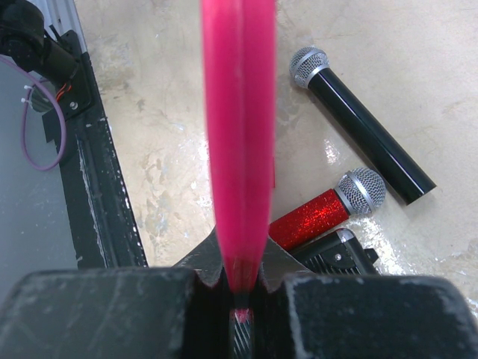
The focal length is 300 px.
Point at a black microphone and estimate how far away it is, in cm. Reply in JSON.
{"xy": [311, 71], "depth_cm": 35.9}
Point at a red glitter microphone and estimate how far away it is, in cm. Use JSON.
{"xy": [359, 192], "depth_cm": 30.1}
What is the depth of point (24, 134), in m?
0.559
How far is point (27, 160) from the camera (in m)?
0.539
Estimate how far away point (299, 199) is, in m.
0.367
